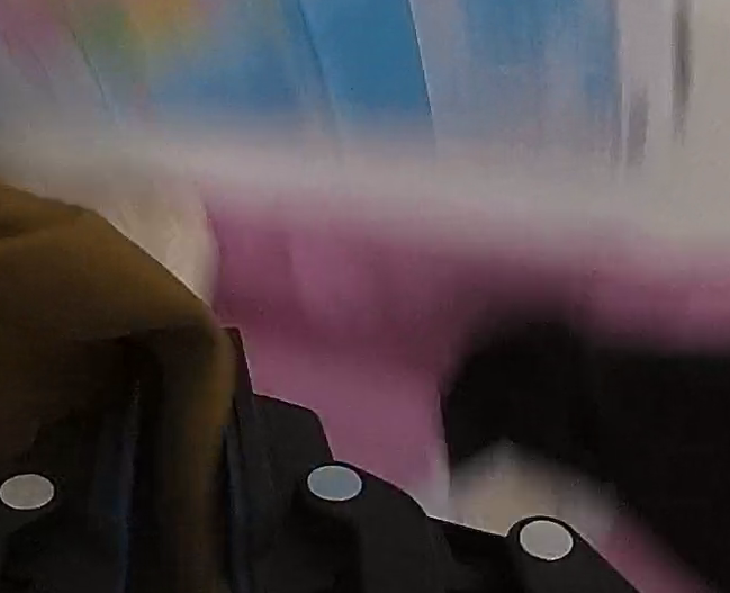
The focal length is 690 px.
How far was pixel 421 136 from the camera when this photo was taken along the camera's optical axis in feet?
1.746

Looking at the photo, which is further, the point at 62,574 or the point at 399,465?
the point at 399,465

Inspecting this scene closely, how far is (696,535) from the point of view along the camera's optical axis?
0.386m

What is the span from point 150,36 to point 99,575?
1.883ft

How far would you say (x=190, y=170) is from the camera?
0.666 meters

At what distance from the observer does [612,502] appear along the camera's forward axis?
0.440 meters

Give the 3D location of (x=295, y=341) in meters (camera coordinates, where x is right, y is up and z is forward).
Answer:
(-0.069, -0.045, 0.696)

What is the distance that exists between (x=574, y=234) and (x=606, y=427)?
0.166m

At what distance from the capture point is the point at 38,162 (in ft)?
2.508

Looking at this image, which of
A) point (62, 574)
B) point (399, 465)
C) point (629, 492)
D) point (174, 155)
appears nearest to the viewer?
point (62, 574)

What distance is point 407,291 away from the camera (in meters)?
0.618

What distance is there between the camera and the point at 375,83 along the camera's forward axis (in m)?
0.513

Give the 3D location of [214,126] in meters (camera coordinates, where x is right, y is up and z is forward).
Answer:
(-0.135, 0.154, 0.610)

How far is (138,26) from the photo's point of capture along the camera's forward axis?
55.5 centimetres

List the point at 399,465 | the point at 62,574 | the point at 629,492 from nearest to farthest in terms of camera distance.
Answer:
the point at 62,574 < the point at 629,492 < the point at 399,465

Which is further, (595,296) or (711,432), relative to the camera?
(595,296)

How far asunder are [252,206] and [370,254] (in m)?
0.132

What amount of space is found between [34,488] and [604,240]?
0.509 meters

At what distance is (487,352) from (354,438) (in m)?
0.122

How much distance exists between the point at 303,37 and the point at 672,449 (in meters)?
0.398

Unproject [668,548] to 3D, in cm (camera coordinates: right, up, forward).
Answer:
(21.4, -17.2, 42.2)

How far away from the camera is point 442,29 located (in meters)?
0.459

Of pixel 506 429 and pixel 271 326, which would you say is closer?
pixel 506 429
